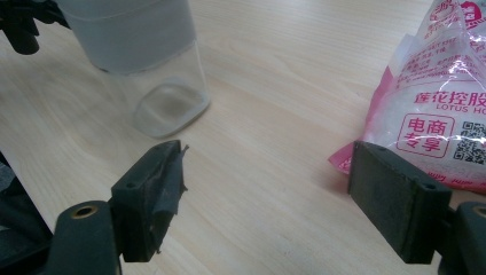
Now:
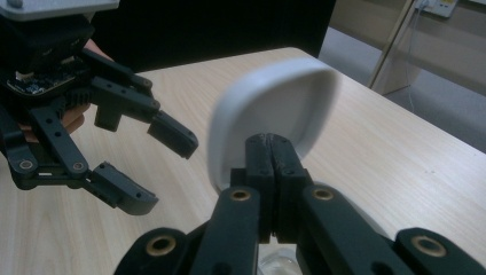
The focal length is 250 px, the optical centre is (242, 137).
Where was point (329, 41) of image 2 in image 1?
out of view
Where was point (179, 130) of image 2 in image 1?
moved
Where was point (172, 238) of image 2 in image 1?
on the gripper
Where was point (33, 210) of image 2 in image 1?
[39, 88]
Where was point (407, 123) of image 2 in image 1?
out of view
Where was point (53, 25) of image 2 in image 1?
out of view
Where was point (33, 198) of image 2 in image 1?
[35, 84]
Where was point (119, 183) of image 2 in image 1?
moved
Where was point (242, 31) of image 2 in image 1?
out of view
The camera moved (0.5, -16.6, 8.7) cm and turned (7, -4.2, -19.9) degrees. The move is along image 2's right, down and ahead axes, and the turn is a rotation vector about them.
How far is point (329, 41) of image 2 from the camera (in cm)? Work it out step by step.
Same point in image 1: out of view, so can't triangulate
Depth by eye ~ 236.1 cm
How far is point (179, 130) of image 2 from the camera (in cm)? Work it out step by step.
Same point in image 1: it moved, so can't triangulate
Depth by eye ~ 19.3 cm
